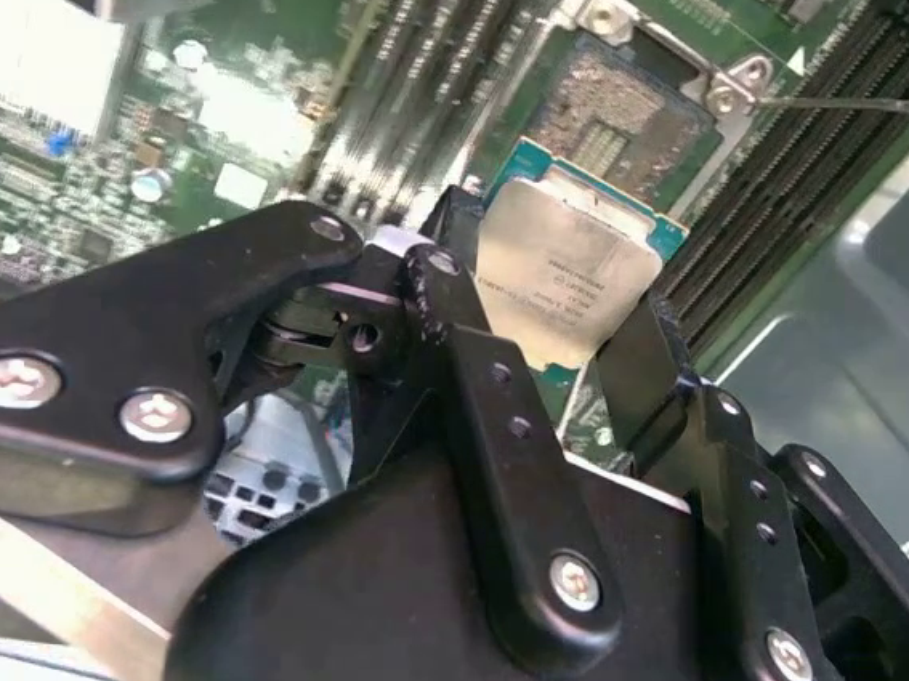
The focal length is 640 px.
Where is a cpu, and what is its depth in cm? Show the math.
Location: (568, 255)
Endpoints: (480, 224), (632, 310)
Size in pixels = √((632 - 480)² + (310 - 224)²) = 175 px
Real size ≈ 4.3 cm
Distance = focal length · real size / size in pixels = 640 · 4.3 / 175 = 15.7 cm
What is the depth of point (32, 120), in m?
0.195
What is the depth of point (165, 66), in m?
0.189
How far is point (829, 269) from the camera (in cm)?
22.5
